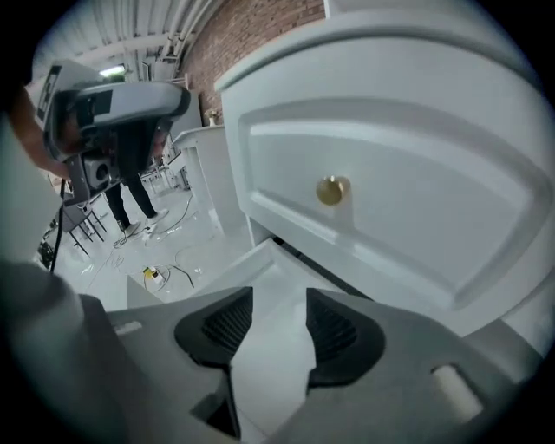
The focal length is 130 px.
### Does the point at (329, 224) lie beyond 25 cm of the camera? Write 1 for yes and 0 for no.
0

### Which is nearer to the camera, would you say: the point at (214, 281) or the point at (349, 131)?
The point at (349, 131), it seems.

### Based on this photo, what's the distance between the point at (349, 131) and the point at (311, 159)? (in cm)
approx 4.7 cm

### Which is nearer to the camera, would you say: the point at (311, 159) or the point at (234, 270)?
It looks like the point at (311, 159) is nearer.

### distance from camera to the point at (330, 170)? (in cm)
Close to 11.9 cm.

